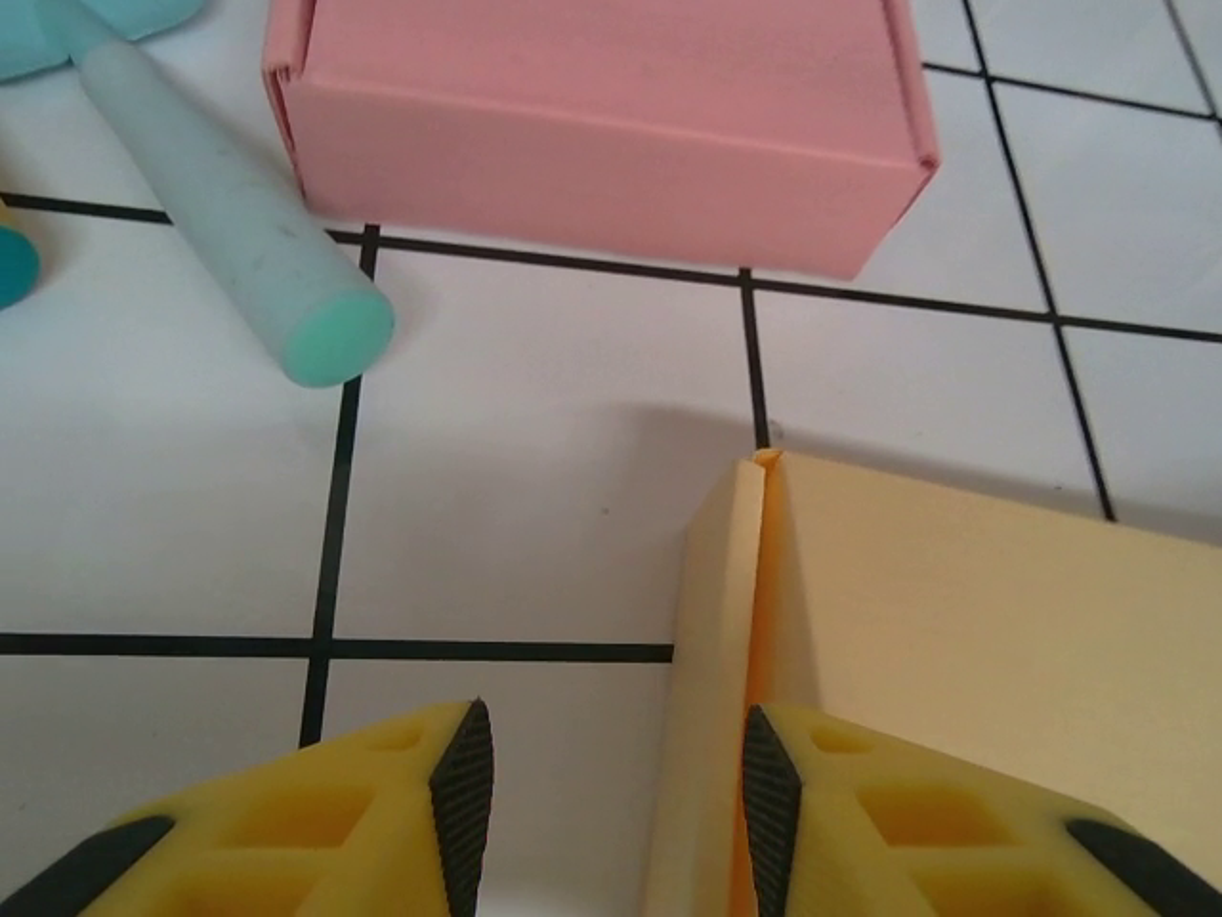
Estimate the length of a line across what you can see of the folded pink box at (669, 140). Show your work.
Actual span ≈ 15.2 cm
Opposite edges: (285, 140), (936, 140)
Apparent span = 936 - 285 = 651 px
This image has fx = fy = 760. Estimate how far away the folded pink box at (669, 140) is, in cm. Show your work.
Depth = focal length × actual span / apparent span = 760 × 15.2 / 651 = 17.7 cm
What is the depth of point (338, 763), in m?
0.073
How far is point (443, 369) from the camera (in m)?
0.180
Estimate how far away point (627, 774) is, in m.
0.154
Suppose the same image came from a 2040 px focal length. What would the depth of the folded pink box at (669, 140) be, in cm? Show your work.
Depth = focal length × actual span / apparent span = 2040 × 15.2 / 651 = 47.6 cm
